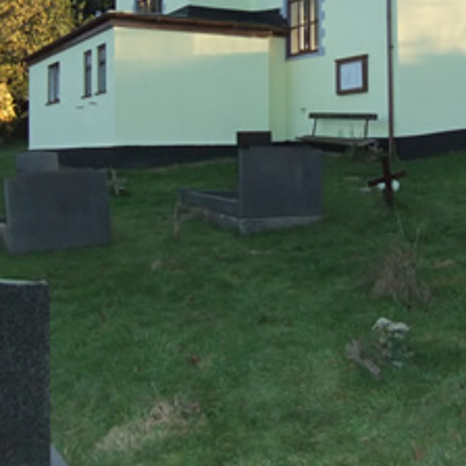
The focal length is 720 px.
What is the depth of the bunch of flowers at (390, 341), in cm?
499.6
